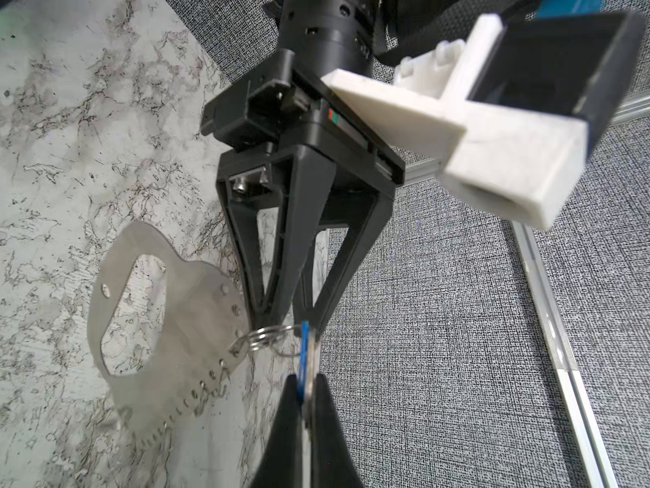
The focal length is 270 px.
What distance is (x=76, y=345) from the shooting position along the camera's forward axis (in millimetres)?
274

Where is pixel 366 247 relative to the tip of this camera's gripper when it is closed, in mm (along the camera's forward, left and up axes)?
(47, -28, 46)

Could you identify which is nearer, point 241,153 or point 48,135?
point 241,153

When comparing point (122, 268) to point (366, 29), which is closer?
point (366, 29)

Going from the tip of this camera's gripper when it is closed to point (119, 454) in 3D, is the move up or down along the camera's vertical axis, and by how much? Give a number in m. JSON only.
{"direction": "down", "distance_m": 0.170}

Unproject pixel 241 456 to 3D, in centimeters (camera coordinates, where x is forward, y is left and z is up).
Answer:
(43.5, 13.3, -31.4)

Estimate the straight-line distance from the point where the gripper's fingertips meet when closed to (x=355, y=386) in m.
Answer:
0.63

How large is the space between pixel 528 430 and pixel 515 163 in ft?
1.98

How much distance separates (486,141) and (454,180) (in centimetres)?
1.2

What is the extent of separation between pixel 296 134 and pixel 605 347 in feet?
2.12

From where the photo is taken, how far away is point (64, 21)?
306mm

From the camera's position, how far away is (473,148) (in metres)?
0.08

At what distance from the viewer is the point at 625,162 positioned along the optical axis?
0.59 meters

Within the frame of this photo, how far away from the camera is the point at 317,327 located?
0.14 metres

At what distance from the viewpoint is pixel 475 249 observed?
26.02 inches

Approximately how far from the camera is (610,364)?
47.8 cm

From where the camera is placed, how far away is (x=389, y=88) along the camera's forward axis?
95mm

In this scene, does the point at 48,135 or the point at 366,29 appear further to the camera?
the point at 48,135

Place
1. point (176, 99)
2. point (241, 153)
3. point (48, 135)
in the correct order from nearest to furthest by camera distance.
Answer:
point (241, 153)
point (48, 135)
point (176, 99)

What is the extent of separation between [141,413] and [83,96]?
1.208 ft

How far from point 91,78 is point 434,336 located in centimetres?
73.2

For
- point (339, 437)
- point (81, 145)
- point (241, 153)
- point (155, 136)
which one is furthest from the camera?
point (155, 136)

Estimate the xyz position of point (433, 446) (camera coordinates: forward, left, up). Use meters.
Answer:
(0.549, -0.206, -0.363)

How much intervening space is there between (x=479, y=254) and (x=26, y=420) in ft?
2.51

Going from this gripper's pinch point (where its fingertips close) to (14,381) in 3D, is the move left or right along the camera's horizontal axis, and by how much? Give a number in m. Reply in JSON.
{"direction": "left", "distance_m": 0.273}

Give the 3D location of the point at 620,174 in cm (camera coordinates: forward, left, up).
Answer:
(58.2, -59.5, 13.2)

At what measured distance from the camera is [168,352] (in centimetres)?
35.7
